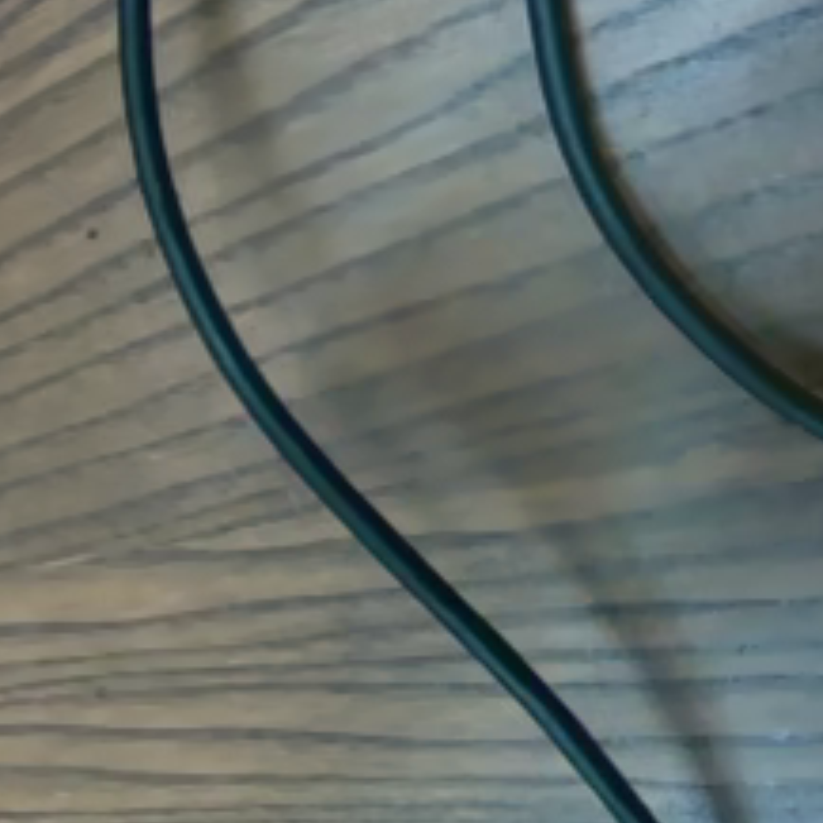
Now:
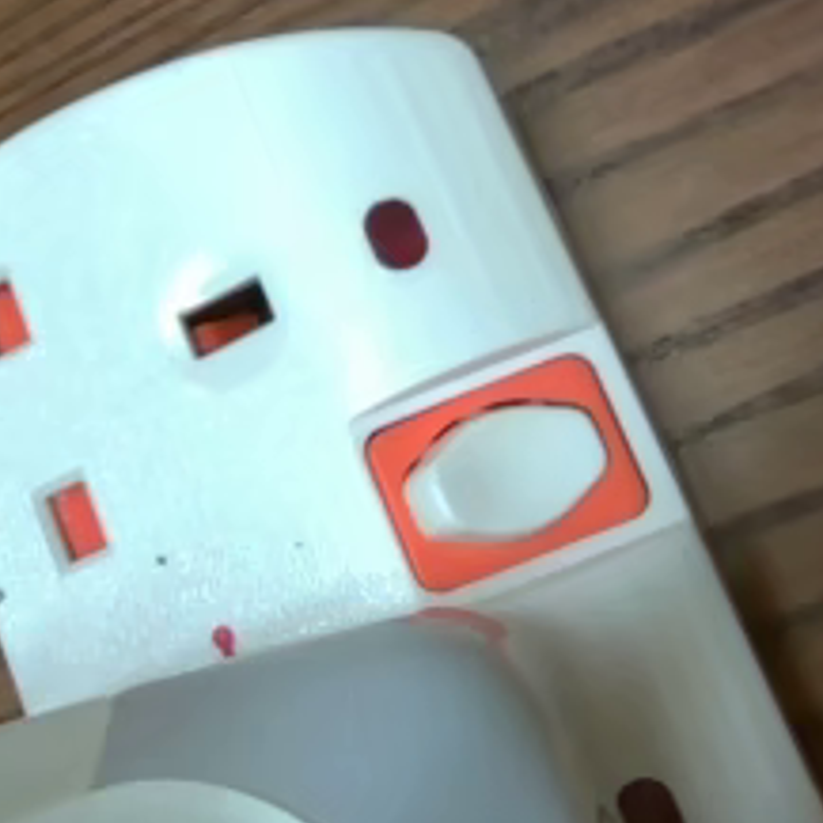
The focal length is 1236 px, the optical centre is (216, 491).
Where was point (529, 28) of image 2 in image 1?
out of view
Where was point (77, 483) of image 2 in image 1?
out of view
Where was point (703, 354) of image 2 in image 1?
out of view
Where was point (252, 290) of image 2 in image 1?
out of view
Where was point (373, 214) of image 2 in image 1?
out of view
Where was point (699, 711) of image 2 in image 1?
out of view
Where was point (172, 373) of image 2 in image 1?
out of view
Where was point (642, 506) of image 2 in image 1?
out of view
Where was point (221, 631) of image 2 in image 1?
out of view
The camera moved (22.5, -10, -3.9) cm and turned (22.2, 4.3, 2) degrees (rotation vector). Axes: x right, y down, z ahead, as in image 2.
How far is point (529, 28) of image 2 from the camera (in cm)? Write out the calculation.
In image 1: out of view, so can't triangulate
Depth by eye ≈ 13.1 cm
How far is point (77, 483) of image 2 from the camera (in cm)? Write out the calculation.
In image 1: out of view, so can't triangulate
Depth by eye ≈ 12.1 cm
